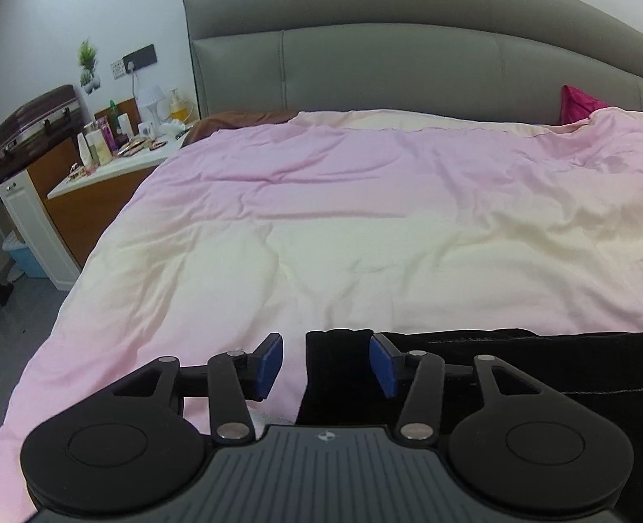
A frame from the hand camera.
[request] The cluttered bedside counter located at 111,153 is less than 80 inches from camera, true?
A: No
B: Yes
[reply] B
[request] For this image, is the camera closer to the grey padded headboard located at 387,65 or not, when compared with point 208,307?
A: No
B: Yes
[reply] A
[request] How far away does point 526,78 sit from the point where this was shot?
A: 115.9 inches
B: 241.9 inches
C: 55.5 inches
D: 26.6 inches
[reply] D
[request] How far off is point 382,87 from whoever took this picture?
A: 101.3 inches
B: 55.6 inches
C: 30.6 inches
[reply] C
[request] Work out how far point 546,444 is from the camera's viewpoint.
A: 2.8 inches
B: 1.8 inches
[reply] B
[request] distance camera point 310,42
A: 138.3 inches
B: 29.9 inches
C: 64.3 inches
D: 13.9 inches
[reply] B
